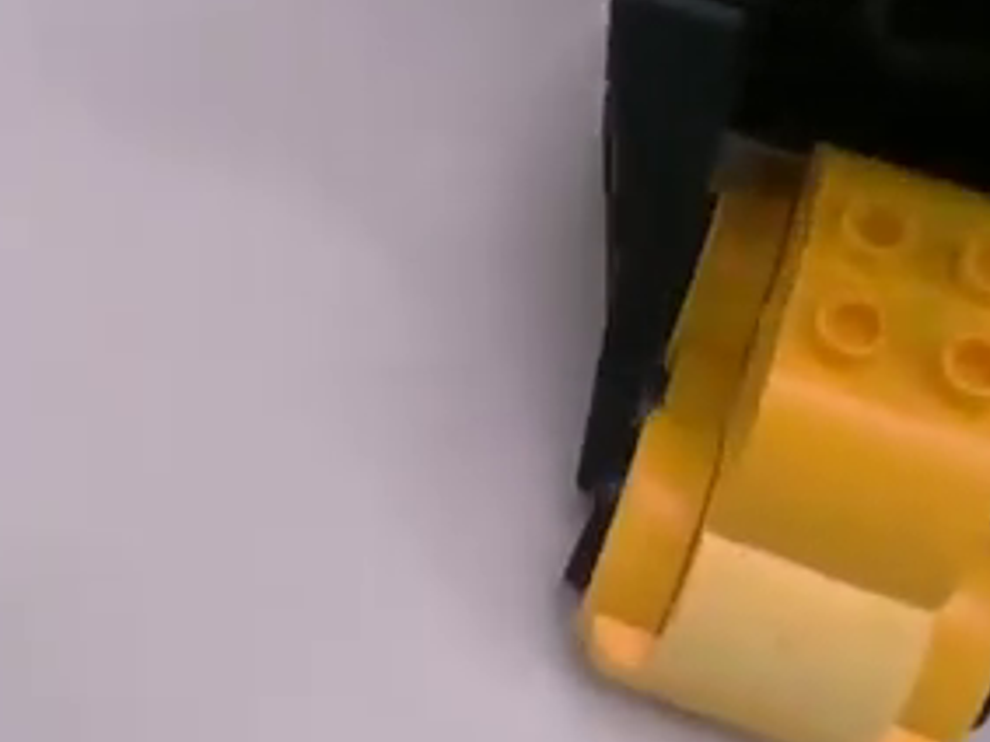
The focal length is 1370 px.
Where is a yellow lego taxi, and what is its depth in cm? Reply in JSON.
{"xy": [865, 386], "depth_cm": 17.9}
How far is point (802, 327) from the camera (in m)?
0.184
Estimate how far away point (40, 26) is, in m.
0.286
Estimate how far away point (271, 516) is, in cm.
23.0
